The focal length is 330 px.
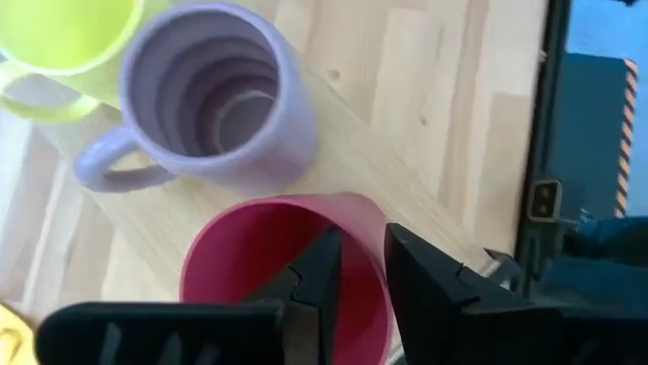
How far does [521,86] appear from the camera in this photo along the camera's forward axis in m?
0.40

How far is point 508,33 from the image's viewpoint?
15.87 inches

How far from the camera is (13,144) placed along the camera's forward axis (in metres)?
0.42

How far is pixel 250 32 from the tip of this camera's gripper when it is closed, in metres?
0.12

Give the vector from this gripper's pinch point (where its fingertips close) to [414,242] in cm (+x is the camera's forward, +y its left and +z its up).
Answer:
(-2.1, -1.4, 0.4)

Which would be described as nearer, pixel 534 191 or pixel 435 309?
pixel 435 309

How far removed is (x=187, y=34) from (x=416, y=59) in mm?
310

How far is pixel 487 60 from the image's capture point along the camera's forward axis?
1.313 feet

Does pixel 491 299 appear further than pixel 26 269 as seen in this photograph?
No

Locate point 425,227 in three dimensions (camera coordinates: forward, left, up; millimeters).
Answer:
(238, -72, -30)

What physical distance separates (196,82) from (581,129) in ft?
4.32

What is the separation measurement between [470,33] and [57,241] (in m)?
0.58

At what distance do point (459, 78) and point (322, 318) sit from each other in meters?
0.41

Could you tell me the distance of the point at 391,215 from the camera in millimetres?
241

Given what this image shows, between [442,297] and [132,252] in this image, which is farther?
[132,252]

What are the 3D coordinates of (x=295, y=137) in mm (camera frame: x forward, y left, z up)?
(181, 18, 27)

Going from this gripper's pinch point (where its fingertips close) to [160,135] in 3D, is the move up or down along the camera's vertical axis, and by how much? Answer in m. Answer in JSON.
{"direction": "up", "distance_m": 0.044}

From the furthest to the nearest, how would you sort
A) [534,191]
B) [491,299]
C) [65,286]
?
[65,286], [534,191], [491,299]

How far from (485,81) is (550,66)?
0.267 ft

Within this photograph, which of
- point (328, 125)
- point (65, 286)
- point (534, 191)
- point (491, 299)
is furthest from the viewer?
point (65, 286)

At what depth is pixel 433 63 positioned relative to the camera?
0.40m

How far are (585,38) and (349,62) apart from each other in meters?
1.31

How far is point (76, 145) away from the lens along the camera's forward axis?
0.856 feet

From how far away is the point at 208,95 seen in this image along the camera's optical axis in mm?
218

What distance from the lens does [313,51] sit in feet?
1.36

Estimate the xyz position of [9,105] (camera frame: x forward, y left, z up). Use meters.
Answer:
(0.192, 0.188, 0.047)

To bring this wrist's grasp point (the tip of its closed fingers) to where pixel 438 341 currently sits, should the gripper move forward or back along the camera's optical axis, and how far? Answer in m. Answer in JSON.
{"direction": "back", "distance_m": 0.050}
